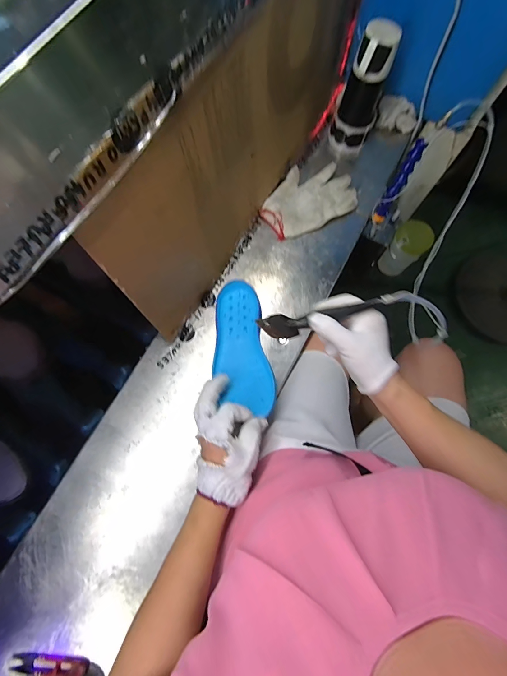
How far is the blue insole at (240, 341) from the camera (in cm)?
51.6
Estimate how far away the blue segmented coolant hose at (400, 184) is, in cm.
59.3
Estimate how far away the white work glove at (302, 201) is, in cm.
64.5
